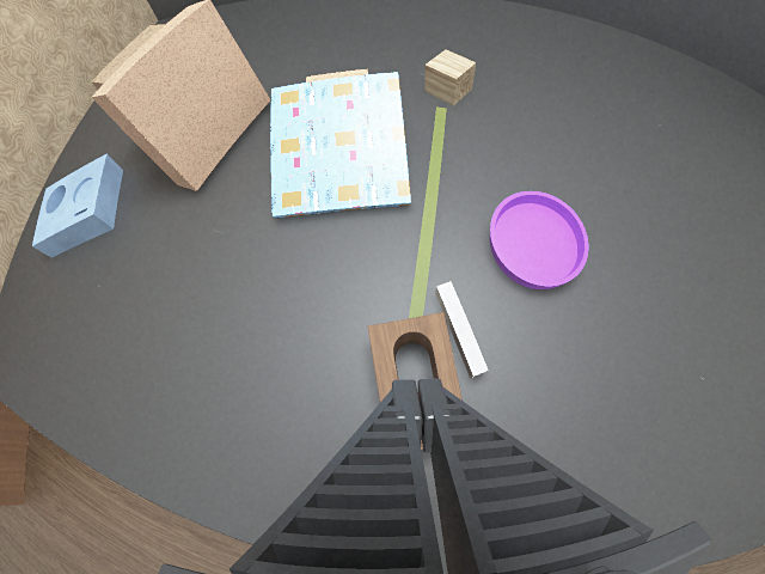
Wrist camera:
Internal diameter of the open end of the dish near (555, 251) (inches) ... 3.6 inches
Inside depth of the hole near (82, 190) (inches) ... 0.2 inches
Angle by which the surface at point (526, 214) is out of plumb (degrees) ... 90 deg
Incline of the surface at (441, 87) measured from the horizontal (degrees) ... 90 deg
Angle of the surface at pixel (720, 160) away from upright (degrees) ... 90 deg
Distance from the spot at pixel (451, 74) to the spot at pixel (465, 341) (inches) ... 11.5 inches
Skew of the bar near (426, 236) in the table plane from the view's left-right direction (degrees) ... 81 deg
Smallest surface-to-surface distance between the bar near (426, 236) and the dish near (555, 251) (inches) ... 2.1 inches
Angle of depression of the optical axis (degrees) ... 70 deg
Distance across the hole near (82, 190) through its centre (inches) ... 1.6 inches
